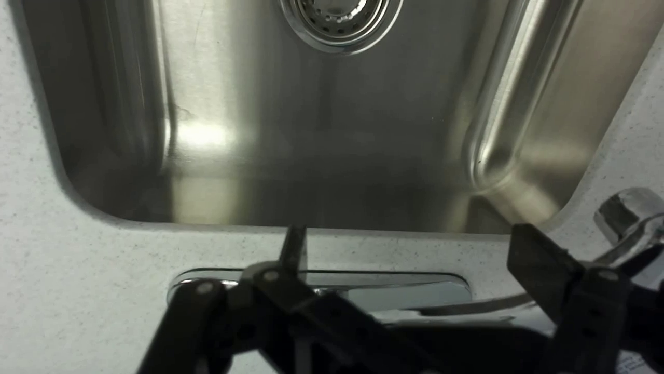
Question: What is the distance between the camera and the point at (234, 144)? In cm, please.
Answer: The camera is 40.5 centimeters from the point at (234, 144).

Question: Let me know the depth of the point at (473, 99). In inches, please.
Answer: The point at (473, 99) sits about 16.1 inches away.

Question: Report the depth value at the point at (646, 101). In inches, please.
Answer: About 10.3 inches from the camera.

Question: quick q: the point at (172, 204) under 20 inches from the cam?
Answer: Yes

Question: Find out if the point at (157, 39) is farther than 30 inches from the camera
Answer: No

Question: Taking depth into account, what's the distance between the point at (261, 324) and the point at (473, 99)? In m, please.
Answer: Looks like 0.367 meters.

